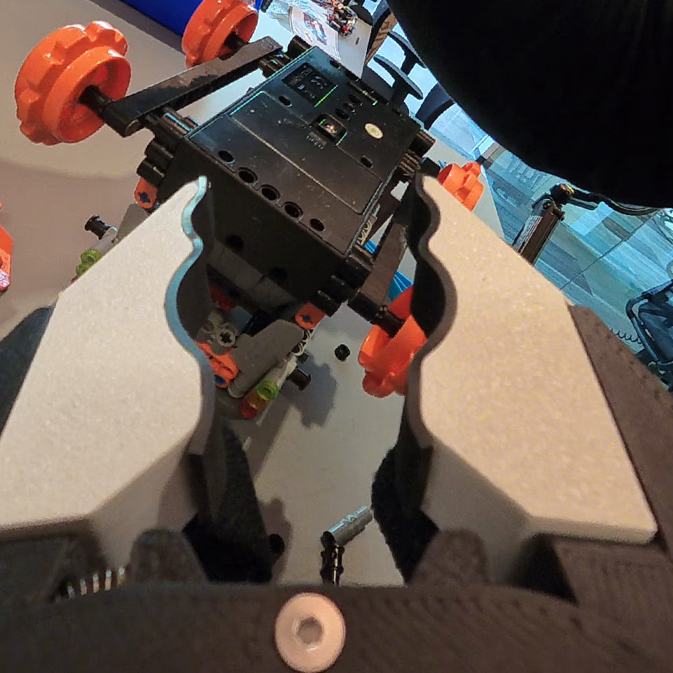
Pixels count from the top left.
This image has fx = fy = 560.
point (200, 110) depth = 35.3 cm
point (637, 372) depth (from camera) = 8.3 cm
farther object (point (16, 267) | point (580, 210)) = Point (580, 210)
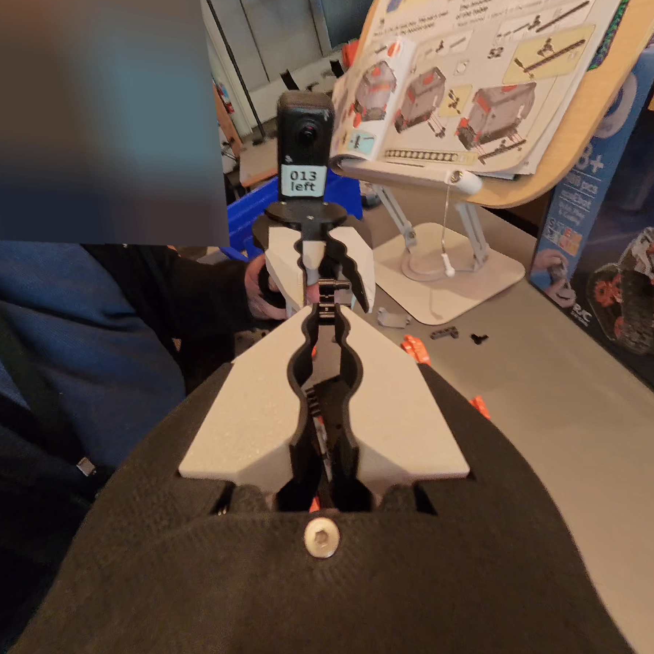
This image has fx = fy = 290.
point (602, 462) depth = 24.2 cm
point (503, 97) depth (from camera) = 26.2 cm
farther object (point (48, 303) | point (447, 126)) = Point (447, 126)
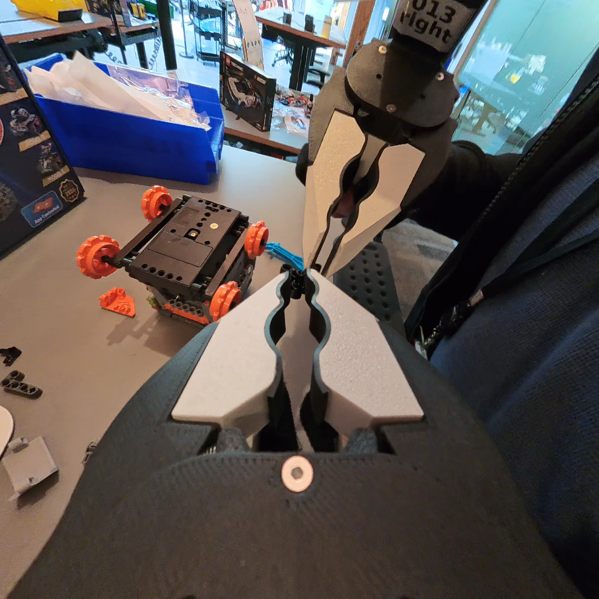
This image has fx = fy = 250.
point (71, 48) depth = 179.3 cm
point (159, 520) depth (from camera) = 4.3 cm
farther object (point (539, 235) | point (406, 337)) = Point (406, 337)
